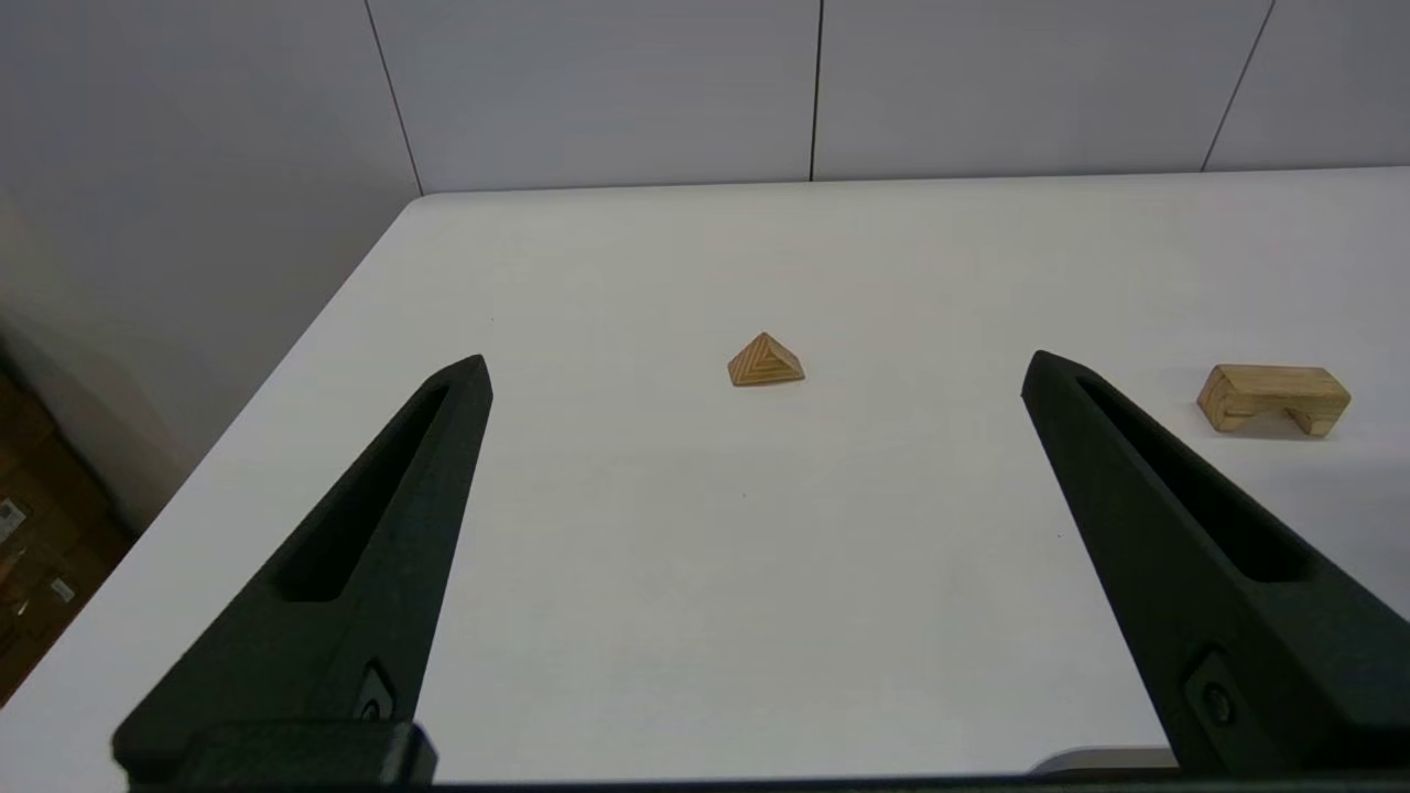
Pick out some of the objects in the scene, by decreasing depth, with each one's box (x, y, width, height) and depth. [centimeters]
brown cardboard box: [83, 514, 50, 57]; 105.7 cm
brown cardboard box: [17, 521, 96, 120]; 99.2 cm
brown cardboard box: [0, 510, 84, 51]; 97.4 cm
brown cardboard box: [0, 434, 108, 112]; 96.4 cm
brown cardboard box: [0, 394, 54, 83]; 92.8 cm
wooden pyramid block: [728, 333, 76, 54]; 46.0 cm
wooden bridge block: [1197, 365, 154, 72]; 40.1 cm

